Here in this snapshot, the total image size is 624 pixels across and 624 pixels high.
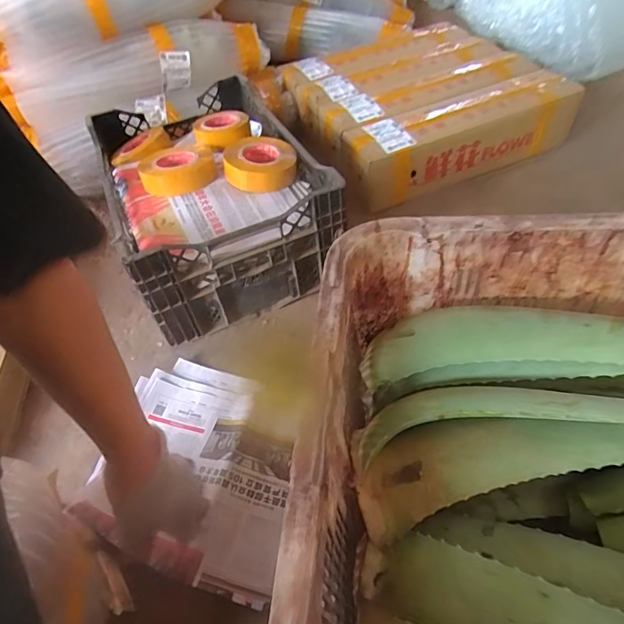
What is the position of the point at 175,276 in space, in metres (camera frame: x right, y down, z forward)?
(-0.233, -0.061, 0.755)

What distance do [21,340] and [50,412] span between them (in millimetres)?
541

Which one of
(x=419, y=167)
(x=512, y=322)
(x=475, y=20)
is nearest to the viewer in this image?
(x=512, y=322)

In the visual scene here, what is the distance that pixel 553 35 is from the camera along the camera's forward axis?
1.475 meters

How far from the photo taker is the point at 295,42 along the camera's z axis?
1.583 m

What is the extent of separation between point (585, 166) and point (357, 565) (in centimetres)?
123.3

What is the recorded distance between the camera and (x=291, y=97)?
127.5 cm

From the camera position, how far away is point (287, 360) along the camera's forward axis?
2.739 feet

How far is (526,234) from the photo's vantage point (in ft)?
1.536

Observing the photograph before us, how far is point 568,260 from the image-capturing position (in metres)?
0.487

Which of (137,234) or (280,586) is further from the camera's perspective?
(137,234)

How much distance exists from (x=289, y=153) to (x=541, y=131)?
67.8 centimetres

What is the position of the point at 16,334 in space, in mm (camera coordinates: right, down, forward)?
(-229, 17, 343)

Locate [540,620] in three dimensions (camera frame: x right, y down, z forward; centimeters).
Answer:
(18.3, 24.7, 35.5)

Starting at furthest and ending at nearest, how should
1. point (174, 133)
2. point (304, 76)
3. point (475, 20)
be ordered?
point (475, 20), point (304, 76), point (174, 133)

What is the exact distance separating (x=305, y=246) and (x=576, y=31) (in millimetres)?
1349

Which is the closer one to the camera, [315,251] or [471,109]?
[315,251]

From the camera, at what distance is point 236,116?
1022mm

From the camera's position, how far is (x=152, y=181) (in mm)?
868

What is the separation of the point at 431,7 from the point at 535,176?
3.732 ft

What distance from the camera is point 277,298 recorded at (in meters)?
0.902

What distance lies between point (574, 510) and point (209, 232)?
27.10 inches

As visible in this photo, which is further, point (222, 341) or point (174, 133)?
point (174, 133)
